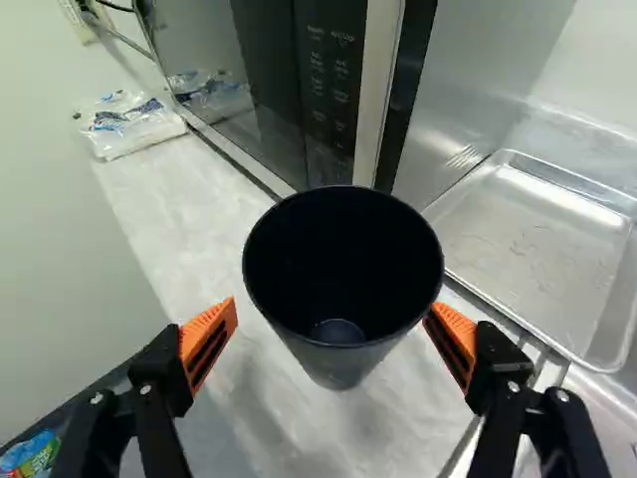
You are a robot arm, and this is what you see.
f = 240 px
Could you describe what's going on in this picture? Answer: A two-fingered gripper with orange pads is positioned around a black, cup-like container on a pale surface. Behind it is a dark glossy appliance with a control panel, with a shiny shallow tray to the right. A clear plastic package lies by the wall on the left, and a colourful wrapper peeks in at the bottom-left corner.
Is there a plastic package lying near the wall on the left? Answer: Yes, a clear plastic package is lying there.
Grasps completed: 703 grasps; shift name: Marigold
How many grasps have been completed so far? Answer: 703 grasps have been completed.
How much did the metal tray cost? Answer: Can't tell from the photo.
Which of the metal tray near (537, 240) and the spot at (232, 416) is at the greater distance from the camera? Tell me briefly. Answer: The farther one is the metal tray near (537, 240).
